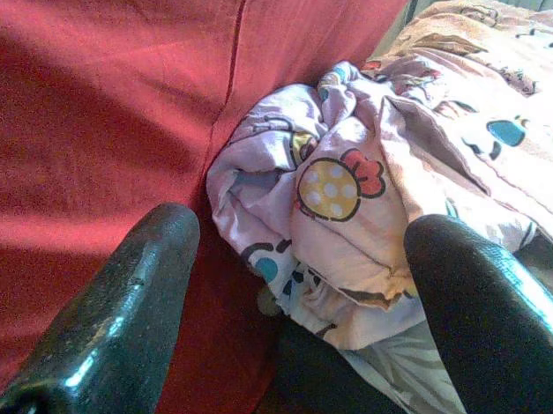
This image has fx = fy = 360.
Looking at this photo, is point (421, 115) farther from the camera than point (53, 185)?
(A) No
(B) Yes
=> B
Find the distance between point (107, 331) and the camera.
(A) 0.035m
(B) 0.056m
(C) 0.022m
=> B
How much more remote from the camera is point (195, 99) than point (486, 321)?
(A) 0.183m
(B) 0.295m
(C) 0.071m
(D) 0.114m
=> A
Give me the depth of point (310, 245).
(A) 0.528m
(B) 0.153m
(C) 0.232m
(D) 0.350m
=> D
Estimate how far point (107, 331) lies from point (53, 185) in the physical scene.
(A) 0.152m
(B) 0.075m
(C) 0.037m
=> A
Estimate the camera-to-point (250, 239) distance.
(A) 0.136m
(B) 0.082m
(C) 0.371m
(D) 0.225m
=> C
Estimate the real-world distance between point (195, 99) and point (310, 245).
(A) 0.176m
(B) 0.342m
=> A
